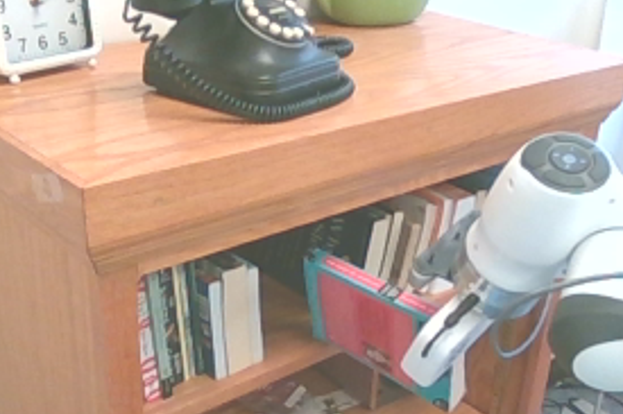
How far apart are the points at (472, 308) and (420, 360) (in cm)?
7.0
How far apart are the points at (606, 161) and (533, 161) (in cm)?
5.7
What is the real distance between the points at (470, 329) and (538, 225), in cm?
14.0
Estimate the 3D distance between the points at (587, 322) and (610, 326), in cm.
1.8
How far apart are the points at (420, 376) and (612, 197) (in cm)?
25.0
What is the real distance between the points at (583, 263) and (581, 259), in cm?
0.8
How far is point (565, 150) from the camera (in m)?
0.736
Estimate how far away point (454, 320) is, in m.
0.822
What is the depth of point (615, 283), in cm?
71.3
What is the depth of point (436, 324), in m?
0.838
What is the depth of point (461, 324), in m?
0.841
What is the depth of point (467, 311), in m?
0.831
